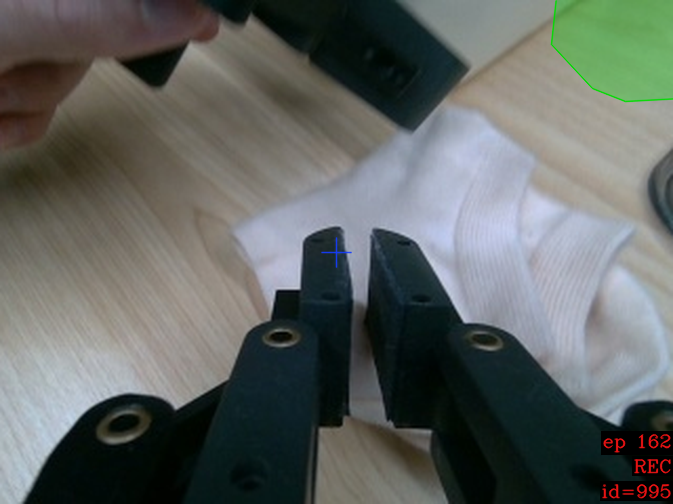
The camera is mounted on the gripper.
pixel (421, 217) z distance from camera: 12 centimeters
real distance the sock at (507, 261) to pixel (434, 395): 4 centimeters
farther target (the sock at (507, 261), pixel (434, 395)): the sock at (507, 261)
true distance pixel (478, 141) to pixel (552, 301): 5 centimeters
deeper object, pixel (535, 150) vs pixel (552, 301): pixel (535, 150)
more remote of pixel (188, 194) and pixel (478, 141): pixel (188, 194)
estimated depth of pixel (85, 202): 16 centimeters
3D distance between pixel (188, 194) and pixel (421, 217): 9 centimeters
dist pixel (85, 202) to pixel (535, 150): 17 centimeters
